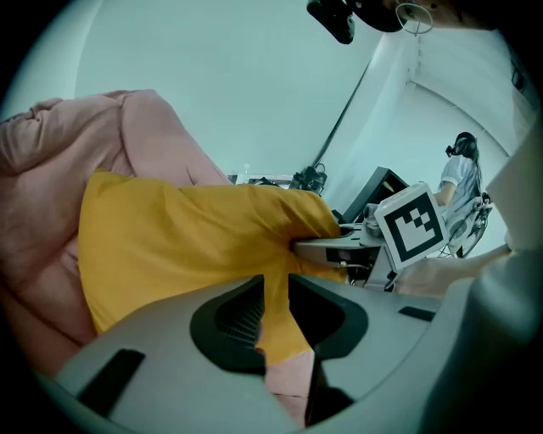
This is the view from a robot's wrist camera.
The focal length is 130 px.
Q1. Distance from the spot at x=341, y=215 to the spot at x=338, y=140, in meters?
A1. 1.181 metres

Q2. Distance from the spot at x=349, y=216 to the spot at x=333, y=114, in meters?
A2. 1.180 metres

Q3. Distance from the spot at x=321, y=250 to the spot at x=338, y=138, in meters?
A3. 1.324 metres

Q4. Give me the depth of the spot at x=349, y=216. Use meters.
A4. 1.504 metres

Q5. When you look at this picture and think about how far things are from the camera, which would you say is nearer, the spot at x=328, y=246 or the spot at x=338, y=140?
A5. The spot at x=328, y=246

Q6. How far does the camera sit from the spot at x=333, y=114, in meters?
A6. 0.872 metres

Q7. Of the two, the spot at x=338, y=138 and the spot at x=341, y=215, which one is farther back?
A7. The spot at x=341, y=215

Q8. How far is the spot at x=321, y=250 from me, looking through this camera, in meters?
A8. 0.161 metres

